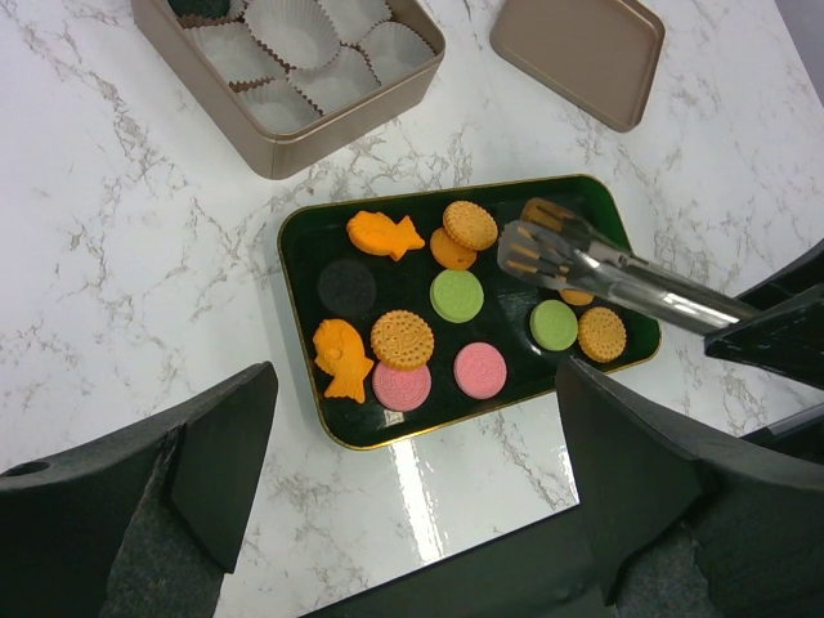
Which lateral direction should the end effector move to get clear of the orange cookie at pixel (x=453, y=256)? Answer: left
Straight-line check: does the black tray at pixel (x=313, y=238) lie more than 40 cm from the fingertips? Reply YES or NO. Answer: NO
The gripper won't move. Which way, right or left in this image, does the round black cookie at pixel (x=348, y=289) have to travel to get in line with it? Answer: right
